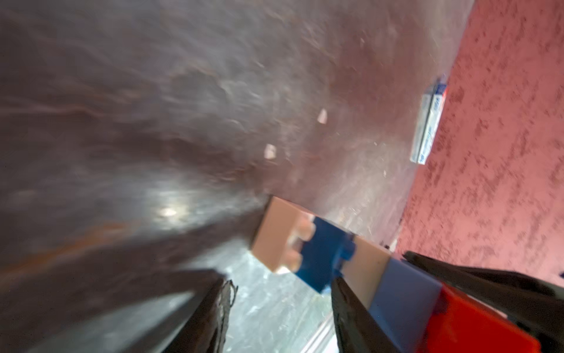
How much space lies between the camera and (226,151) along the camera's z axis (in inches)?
3.14

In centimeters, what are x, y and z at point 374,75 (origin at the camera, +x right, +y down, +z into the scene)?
(8.1, -8.0, 16.9)

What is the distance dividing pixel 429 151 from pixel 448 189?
0.193 metres

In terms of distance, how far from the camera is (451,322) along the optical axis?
65 mm

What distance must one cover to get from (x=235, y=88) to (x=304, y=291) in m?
0.177

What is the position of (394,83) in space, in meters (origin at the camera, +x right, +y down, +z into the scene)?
(0.123, -0.094, 0.214)

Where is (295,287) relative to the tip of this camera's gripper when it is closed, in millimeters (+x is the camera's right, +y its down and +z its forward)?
(13, 38, 73)

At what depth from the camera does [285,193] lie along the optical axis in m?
0.119

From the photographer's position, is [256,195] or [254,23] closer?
[254,23]

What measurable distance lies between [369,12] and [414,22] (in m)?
0.120

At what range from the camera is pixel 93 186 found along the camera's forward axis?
0.052m

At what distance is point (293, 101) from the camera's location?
10.1cm

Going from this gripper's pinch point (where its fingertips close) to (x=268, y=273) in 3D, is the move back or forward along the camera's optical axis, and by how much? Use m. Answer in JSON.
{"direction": "forward", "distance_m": 0.034}

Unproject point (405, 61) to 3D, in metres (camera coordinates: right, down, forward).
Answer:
(0.142, -0.121, 0.224)

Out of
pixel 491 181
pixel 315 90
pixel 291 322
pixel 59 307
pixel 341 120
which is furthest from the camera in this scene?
pixel 491 181

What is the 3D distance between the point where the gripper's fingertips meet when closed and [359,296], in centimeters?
4.3

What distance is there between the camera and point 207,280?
9.1 cm

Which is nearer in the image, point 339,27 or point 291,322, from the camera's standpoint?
point 339,27

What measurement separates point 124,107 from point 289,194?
89 mm

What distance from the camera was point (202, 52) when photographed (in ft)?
0.207

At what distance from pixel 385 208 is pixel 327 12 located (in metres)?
0.364

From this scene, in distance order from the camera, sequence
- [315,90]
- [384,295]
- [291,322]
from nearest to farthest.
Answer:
1. [384,295]
2. [315,90]
3. [291,322]

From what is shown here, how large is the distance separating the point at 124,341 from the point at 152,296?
0.016 meters

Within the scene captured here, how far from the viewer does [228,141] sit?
79 millimetres

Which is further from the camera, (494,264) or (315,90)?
(494,264)

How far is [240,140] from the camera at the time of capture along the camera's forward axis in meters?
0.083

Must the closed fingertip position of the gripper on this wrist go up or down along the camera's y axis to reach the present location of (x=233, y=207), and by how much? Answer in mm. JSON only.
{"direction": "up", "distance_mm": 37}
